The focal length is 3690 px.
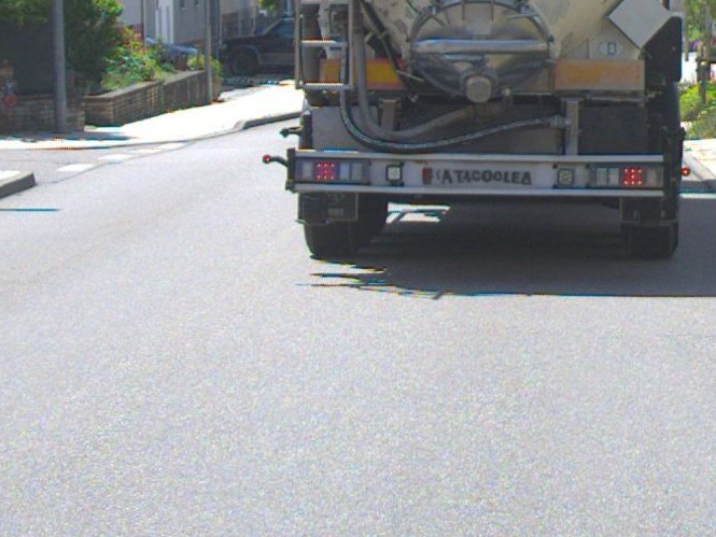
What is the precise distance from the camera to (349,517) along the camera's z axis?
11.9 metres

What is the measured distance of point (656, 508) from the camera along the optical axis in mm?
12250

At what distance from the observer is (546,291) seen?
865 inches

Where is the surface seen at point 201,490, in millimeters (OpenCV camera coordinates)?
(-523, 739, 12435)

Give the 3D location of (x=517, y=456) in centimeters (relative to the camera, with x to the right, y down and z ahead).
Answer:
(58, 68, 1348)

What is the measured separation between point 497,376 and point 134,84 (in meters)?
45.6

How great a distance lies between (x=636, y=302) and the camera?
21076 mm

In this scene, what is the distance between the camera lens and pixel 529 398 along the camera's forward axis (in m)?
15.5

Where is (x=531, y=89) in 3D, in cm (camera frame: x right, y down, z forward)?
(105, -108, 2237)

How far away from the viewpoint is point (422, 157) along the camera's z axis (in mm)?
22078

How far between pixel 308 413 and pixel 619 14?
803 cm

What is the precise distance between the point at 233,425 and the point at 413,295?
7072 mm

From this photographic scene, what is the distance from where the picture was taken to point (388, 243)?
966 inches

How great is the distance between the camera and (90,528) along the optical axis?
1147 centimetres

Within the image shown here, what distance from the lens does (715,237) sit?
27.2m
